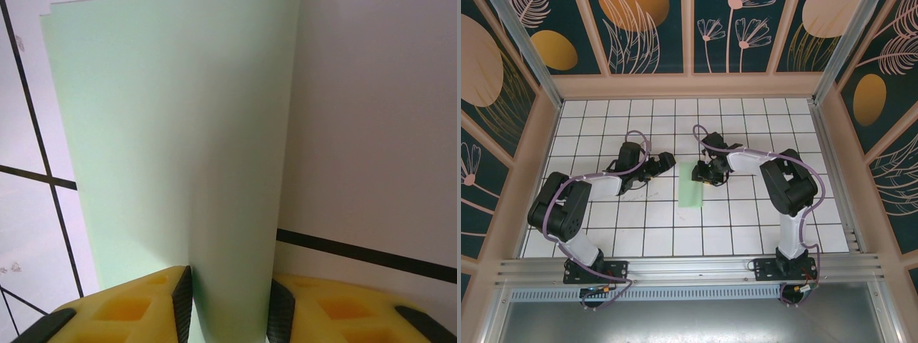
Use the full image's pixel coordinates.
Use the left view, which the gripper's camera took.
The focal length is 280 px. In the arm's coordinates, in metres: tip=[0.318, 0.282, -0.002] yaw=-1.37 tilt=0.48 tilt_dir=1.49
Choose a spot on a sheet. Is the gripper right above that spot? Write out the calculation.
Sheet: at (171, 143)
Spot straight below the gripper: (234, 278)
Error right in the image ≈ -0.012 m
Error up in the image ≈ 0.046 m
Image right, in the arm's axes = (cos(yaw), sin(yaw)) = (cos(-1.37), sin(-1.37)) = (0.199, -0.980)
Image up, in the arm's axes = (-sin(yaw), cos(yaw)) = (0.980, 0.199)
Move = error right * image right + error up * image up = -0.012 * (0.199, -0.980) + 0.046 * (0.980, 0.199) = (0.043, 0.021) m
Goal = tip + move = (0.318, 0.282) + (0.043, 0.021) = (0.361, 0.303) m
Distance to move = sqrt(0.043^2 + 0.021^2) = 0.048 m
Lined up (within 0.02 m)? 0.048 >= 0.02, so no
